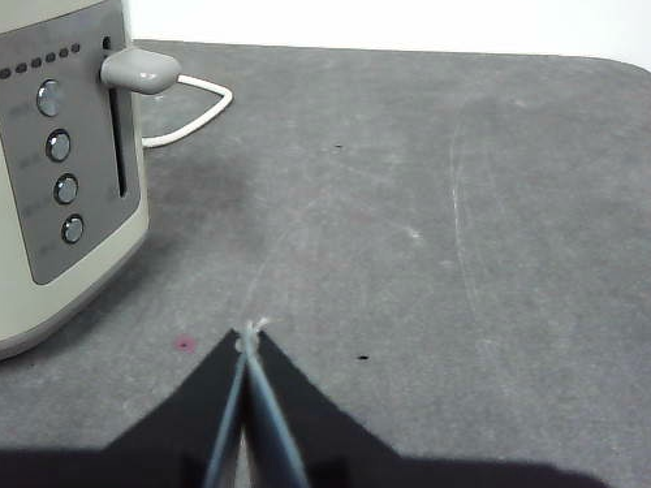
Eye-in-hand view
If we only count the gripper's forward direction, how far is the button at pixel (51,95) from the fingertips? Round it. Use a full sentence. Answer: The gripper's remaining advance to be level with the button at pixel (51,95) is 13 centimetres.
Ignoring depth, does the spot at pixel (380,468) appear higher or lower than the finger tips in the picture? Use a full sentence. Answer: In the picture, the spot at pixel (380,468) appears lower than the finger tips.
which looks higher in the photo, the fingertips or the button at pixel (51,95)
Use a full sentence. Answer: The button at pixel (51,95) is higher in the photo.
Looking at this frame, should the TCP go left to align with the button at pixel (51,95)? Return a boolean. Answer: True
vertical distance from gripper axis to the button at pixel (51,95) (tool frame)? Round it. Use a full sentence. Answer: To line the gripper up with the button at pixel (51,95) in its own frame, it must move 4 centimetres up.
